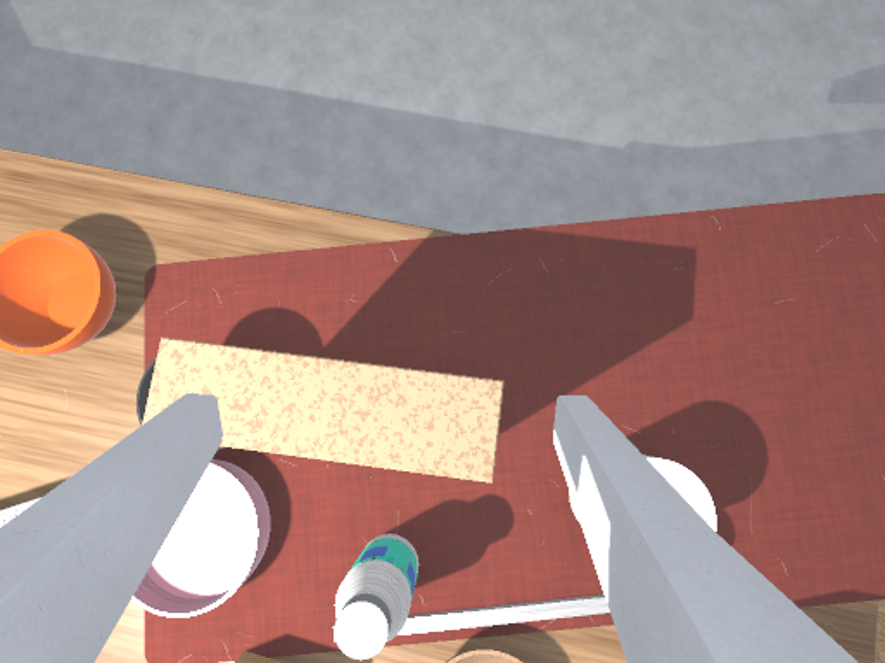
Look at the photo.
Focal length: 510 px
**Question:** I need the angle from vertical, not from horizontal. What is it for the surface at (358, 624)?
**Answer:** around 90°

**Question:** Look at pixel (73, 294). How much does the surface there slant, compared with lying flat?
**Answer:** around 0°

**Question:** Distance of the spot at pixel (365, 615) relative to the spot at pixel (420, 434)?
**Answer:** around 135 millimeters

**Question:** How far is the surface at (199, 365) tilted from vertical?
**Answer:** around 90°

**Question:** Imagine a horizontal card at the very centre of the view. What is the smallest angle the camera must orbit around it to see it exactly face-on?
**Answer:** around 9°

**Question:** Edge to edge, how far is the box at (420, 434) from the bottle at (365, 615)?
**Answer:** around 73 millimeters

